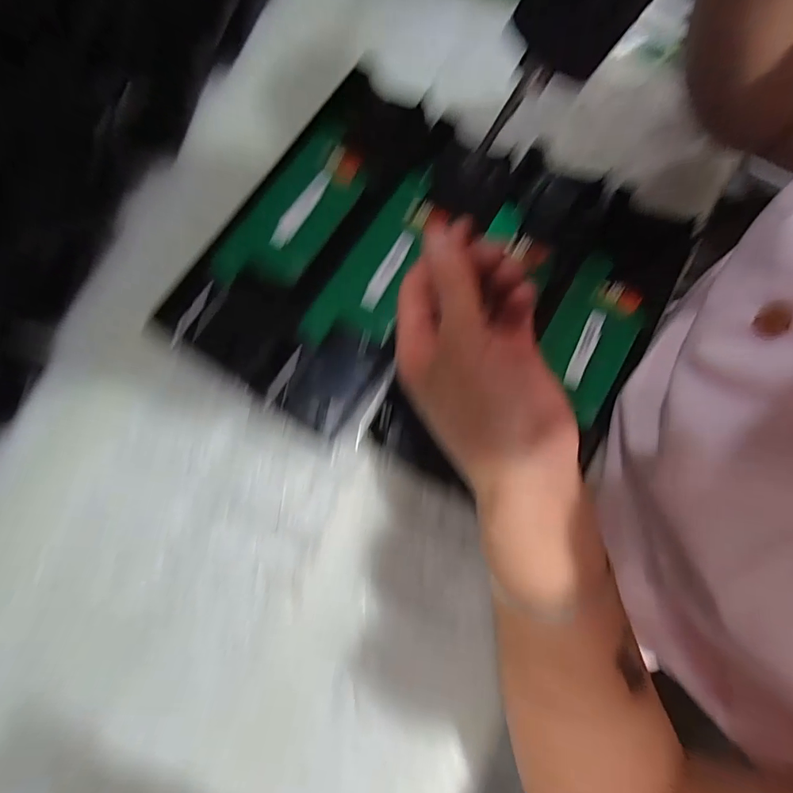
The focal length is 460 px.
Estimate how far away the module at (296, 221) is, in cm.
31.6
